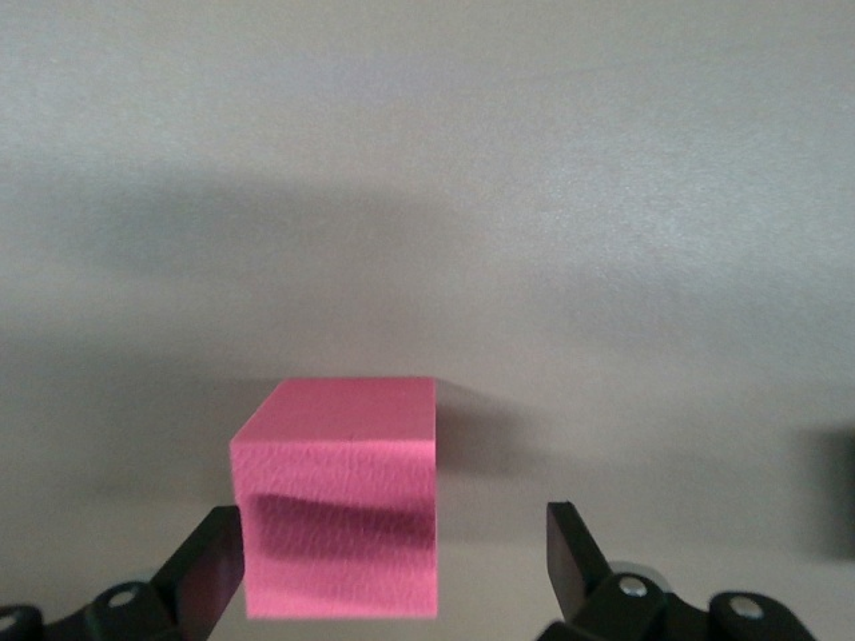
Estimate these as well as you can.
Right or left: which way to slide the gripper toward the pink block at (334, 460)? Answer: left
